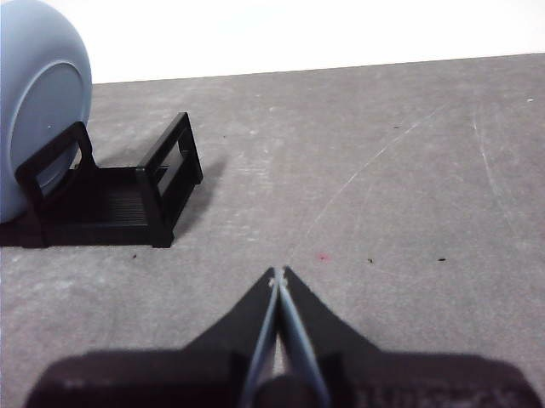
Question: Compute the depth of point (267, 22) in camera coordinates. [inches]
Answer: Approx. 27.9 in.

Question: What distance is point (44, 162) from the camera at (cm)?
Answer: Approx. 34.3 cm.

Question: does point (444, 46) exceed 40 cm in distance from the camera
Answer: Yep.

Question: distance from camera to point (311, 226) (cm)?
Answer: Approx. 34.1 cm.

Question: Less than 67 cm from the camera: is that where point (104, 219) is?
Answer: Yep.

